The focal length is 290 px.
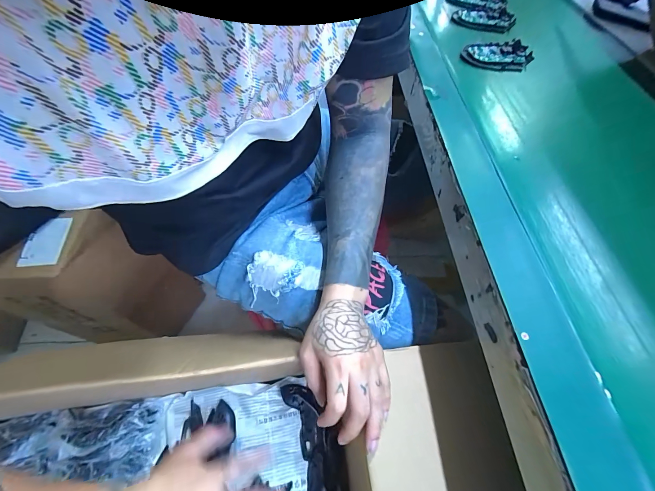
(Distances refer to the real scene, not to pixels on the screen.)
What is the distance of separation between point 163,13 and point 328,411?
335 mm

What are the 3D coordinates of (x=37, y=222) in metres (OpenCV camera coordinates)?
(-0.533, -0.042, 0.529)

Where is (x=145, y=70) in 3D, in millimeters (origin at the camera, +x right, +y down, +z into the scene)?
(-109, -104, 172)

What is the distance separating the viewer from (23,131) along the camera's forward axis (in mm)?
140

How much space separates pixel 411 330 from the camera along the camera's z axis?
1.219ft

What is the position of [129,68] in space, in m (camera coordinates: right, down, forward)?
(-0.113, -0.100, 0.164)

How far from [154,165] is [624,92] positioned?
0.756 m

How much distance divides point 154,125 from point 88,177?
5.4 centimetres

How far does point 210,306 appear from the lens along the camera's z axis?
98.7cm

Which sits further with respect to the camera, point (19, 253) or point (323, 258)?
point (19, 253)

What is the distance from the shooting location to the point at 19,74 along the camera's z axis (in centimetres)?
12.9

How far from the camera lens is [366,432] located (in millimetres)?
294

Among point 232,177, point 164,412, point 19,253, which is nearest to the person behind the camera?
point 232,177

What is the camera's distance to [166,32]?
0.168 metres

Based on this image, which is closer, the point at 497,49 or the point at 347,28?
the point at 347,28

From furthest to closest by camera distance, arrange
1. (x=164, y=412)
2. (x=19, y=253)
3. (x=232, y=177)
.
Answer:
(x=19, y=253), (x=164, y=412), (x=232, y=177)

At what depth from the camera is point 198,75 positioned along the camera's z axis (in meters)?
0.199

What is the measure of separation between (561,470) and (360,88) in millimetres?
361

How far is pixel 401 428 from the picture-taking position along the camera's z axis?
360 mm

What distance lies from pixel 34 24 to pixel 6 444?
51.0cm

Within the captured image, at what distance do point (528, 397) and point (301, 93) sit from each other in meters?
0.314

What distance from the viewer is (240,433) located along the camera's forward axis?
1.394ft
